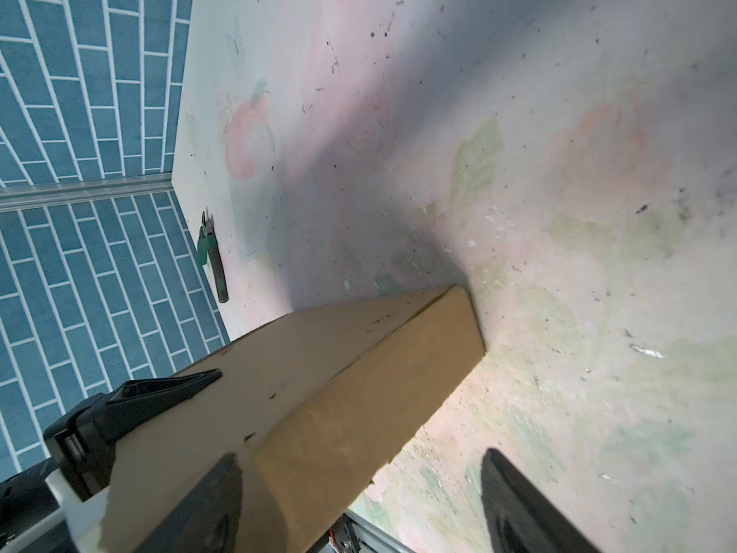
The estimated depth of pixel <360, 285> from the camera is 305 mm.
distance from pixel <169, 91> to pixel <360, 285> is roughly 566 mm
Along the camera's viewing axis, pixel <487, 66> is 174 mm out.
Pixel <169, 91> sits 581 mm from the camera.
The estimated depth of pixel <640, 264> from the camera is 147 mm.
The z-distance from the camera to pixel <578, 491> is 194 mm.
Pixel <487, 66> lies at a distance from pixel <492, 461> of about 178 mm.
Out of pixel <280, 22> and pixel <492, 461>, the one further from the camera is pixel <280, 22>.
